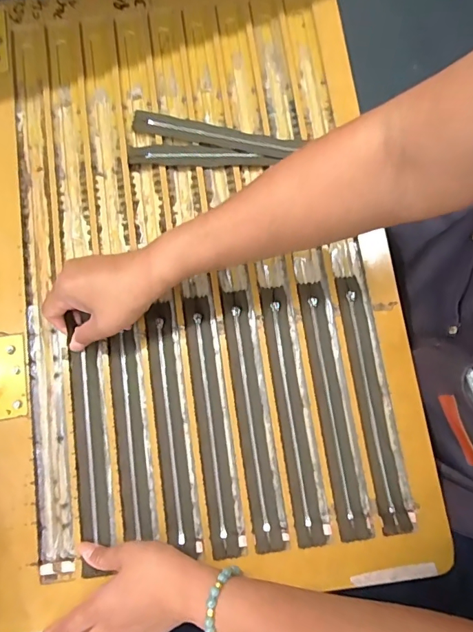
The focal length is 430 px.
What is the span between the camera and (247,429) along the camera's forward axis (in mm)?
426

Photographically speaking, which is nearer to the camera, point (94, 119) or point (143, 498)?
point (143, 498)

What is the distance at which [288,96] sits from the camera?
52.4 cm

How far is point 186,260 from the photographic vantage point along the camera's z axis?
0.372 metres

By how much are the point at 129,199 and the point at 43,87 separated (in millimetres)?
176

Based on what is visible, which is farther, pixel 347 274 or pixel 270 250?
pixel 347 274

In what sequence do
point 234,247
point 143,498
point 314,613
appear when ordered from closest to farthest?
point 314,613, point 234,247, point 143,498

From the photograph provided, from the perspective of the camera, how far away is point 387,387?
43.9 centimetres

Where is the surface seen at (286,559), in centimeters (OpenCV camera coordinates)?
(4.7, 22.8, 38.3)

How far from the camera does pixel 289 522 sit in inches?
15.67

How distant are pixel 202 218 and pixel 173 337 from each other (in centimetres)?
13.5

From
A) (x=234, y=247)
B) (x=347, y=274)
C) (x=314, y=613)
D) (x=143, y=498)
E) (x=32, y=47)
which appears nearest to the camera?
(x=314, y=613)

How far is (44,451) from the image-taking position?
0.416 metres

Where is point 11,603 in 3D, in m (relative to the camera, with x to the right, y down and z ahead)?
(-0.209, 0.267, 0.371)

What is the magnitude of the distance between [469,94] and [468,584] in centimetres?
40.4

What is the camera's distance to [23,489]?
0.402m

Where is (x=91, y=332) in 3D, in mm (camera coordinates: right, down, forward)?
(-141, 17, 410)

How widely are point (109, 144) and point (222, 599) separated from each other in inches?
18.71

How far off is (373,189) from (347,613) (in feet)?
0.997

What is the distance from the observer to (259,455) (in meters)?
0.419

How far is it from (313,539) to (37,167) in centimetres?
49.5

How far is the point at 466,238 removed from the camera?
0.440 m
